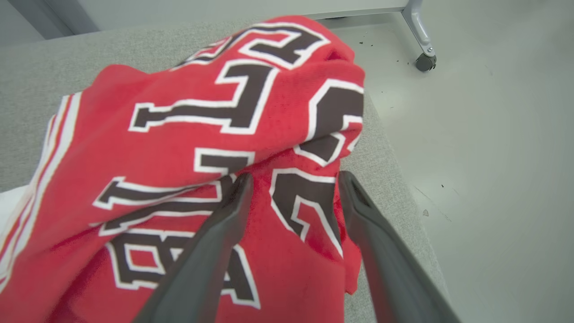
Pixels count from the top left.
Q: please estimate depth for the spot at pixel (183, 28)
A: 0.221 m.
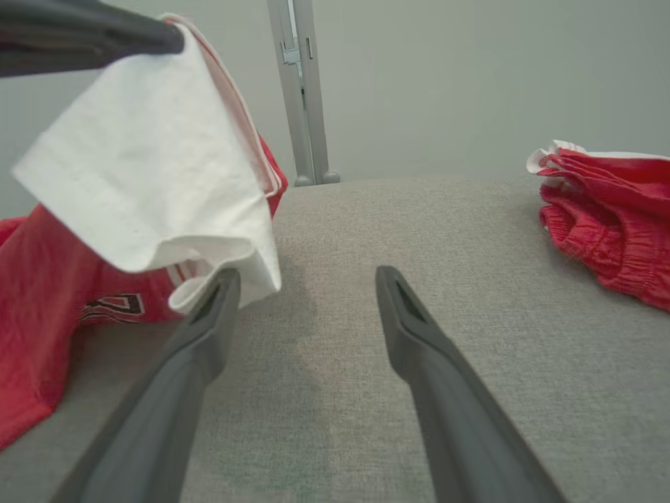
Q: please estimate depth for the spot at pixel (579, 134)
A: 0.620 m.
